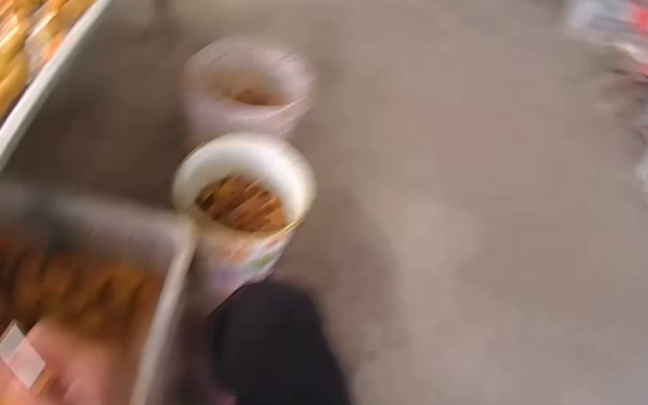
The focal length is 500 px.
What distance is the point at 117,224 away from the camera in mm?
751

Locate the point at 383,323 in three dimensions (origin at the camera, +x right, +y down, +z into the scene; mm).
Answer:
(126, 248, 1000)

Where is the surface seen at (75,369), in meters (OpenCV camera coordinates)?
(-0.153, 0.104, 0.268)

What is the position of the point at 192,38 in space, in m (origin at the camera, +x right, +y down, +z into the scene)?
(-0.398, -0.513, 1.446)

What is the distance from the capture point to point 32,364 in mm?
241

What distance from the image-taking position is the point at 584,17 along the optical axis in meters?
2.029

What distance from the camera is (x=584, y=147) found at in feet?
5.302

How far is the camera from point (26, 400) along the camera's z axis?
0.789 ft

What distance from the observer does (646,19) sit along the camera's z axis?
1593 millimetres

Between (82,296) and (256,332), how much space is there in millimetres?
390

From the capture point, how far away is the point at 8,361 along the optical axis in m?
0.243

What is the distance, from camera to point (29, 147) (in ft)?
3.466

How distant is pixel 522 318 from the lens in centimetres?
110.6
